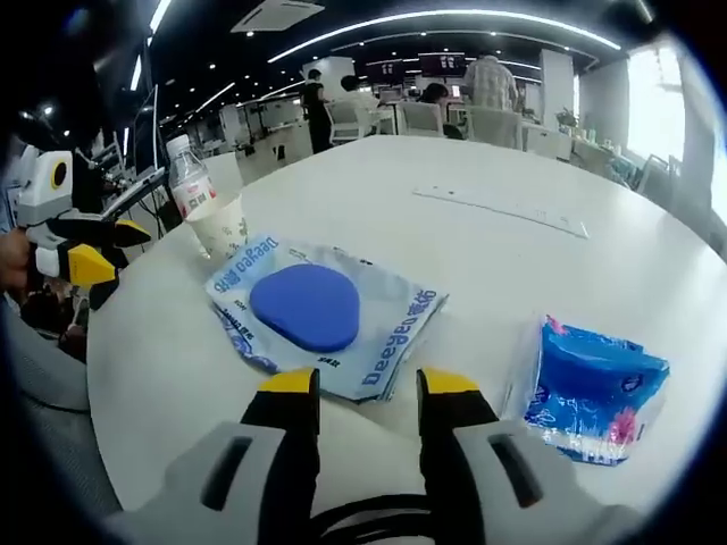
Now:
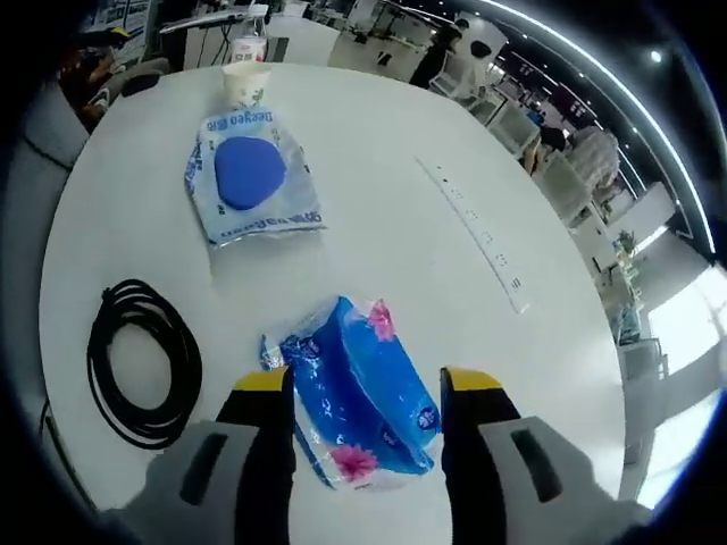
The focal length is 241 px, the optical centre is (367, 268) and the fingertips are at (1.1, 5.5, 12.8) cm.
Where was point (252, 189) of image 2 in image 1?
[338, 317]
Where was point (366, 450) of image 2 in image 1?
[623, 410]
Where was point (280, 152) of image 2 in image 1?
[320, 265]
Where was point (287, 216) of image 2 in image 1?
[405, 314]
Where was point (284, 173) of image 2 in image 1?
[348, 280]
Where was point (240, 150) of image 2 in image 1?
[277, 289]
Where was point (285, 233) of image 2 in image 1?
[427, 327]
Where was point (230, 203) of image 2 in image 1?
[327, 349]
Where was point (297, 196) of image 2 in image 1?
[387, 291]
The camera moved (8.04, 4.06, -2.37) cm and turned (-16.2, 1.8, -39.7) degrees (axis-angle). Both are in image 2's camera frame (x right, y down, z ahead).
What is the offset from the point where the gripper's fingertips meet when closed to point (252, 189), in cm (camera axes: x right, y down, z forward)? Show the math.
Match in image 1: (338, 317)
Lens distortion: too large to triangulate
Estimated depth ~ 20.1 cm
Right of the camera ~ -10.9 cm
Down from the camera ~ -7.5 cm
Offset = (right, down, depth) - fingertips = (-10.9, -7.5, 20.1) - (1.1, 5.5, 12.8) = (-12.0, -13.0, 7.3) cm
Would closing now pinch that exact spot? no
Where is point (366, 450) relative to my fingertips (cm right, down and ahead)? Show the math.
Match in image 1: (623, 410)
Lens distortion: too large to triangulate
Estimated depth ~ 13.4 cm
Right of the camera ~ -0.1 cm
Down from the camera ~ 12.9 cm
Offset = (right, down, depth) - fingertips = (-0.1, 12.9, 13.4) - (1.1, 5.5, 12.8) = (-1.2, 7.4, 0.6) cm
Would closing now pinch that exact spot? no
